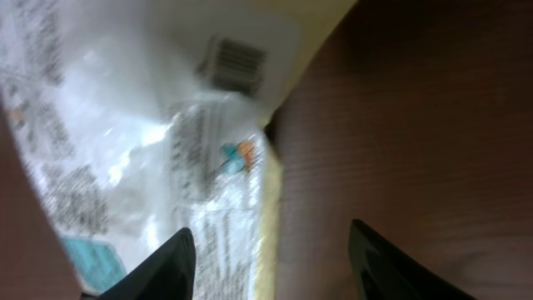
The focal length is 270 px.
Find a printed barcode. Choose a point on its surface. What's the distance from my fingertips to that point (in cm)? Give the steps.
Where the fingertips would meet: pixel (263, 248), depth ≈ 9.5 cm
Printed barcode: pixel (239, 59), depth ≈ 12.6 cm
Ahead = object depth - fingertip depth = 12.6 - 9.5 = 3.1 cm
Right of the fingertips ≈ -1.1 cm
Down from the fingertips ≈ -7.6 cm
Straight-line distance = sqrt(ahead^2 + right^2 + down^2) = sqrt(3.1^2 + (-1.1)^2 + (-7.6)^2) = 8.3 cm
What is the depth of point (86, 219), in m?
0.134
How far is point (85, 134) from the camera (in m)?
0.125
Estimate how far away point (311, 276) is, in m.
0.205
